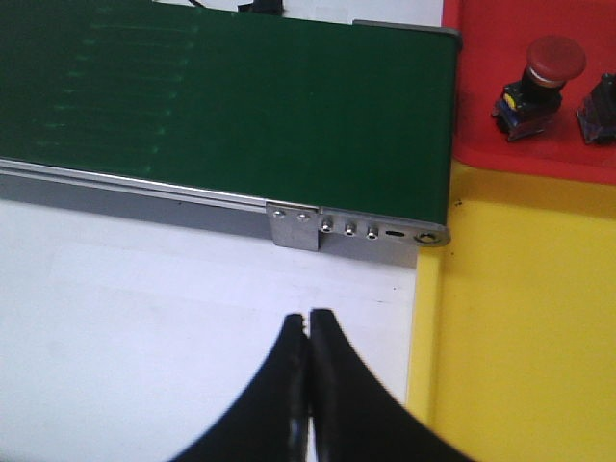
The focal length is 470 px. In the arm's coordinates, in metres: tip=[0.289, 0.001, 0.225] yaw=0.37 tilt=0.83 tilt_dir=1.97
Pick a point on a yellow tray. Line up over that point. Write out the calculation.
Yellow tray: at (512, 380)
Where the gripper would land: (329, 419)
Gap right in the picture ≈ 0.118 m
Gap up in the picture ≈ 0.021 m
Picture right, in the arm's axes = (cos(yaw), sin(yaw)) = (cos(0.37), sin(0.37)) = (0.932, 0.362)
Picture up, in the arm's axes = (-sin(yaw), cos(yaw)) = (-0.362, 0.932)
Move = gap right · picture right + gap up · picture up = 0.118 · (0.932, 0.362) + 0.021 · (-0.362, 0.932) = (0.102, 0.062) m
Target = tip + move = (0.289, 0.001) + (0.102, 0.062) = (0.391, 0.063) m
Length of the move = √(0.102² + 0.062²) = 0.119 m
Lined up before moving (within 0.02 m)? 0.119 ≥ 0.02, so no
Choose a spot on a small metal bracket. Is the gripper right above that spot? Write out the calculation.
Small metal bracket: at (294, 223)
Where the gripper would land: (329, 419)
Gap right in the picture ≈ -0.017 m
Gap up in the picture ≈ 0.113 m
Picture right, in the arm's axes = (cos(yaw), sin(yaw)) = (cos(0.37), sin(0.37)) = (0.932, 0.362)
Picture up, in the arm's axes = (-sin(yaw), cos(yaw)) = (-0.362, 0.932)
Move = gap right · picture right + gap up · picture up = -0.017 · (0.932, 0.362) + 0.113 · (-0.362, 0.932) = (-0.057, 0.099) m
Target = tip + move = (0.289, 0.001) + (-0.057, 0.099) = (0.232, 0.100) m
Length of the move = √((-0.057)² + 0.099²) = 0.114 m
Lined up (within 0.02 m)? 0.114 ≥ 0.02, so no
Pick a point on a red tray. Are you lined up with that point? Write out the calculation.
Red tray: at (499, 29)
Where the gripper would land: (329, 419)
Gap right in the picture ≈ 0.163 m
Gap up in the picture ≈ 0.319 m
Picture right, in the arm's axes = (cos(yaw), sin(yaw)) = (cos(0.37), sin(0.37)) = (0.932, 0.362)
Picture up, in the arm's axes = (-sin(yaw), cos(yaw)) = (-0.362, 0.932)
Move = gap right · picture right + gap up · picture up = 0.163 · (0.932, 0.362) + 0.319 · (-0.362, 0.932) = (0.036, 0.356) m
Target = tip + move = (0.289, 0.001) + (0.036, 0.356) = (0.325, 0.357) m
Length of the move = √(0.036² + 0.356²) = 0.358 m
Lined up (within 0.02 m)? 0.358 ≥ 0.02, so no
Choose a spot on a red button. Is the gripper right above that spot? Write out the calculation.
Red button: at (556, 58)
Where the gripper would land: (329, 419)
Gap right in the picture ≈ 0.158 m
Gap up in the picture ≈ 0.210 m
Picture right, in the arm's axes = (cos(yaw), sin(yaw)) = (cos(0.37), sin(0.37)) = (0.932, 0.362)
Picture up, in the arm's axes = (-sin(yaw), cos(yaw)) = (-0.362, 0.932)
Move = gap right · picture right + gap up · picture up = 0.158 · (0.932, 0.362) + 0.210 · (-0.362, 0.932) = (0.071, 0.253) m
Target = tip + move = (0.289, 0.001) + (0.071, 0.253) = (0.360, 0.254) m
Length of the move = √(0.071² + 0.253²) = 0.263 m
Lined up (within 0.02 m)? 0.263 ≥ 0.02, so no
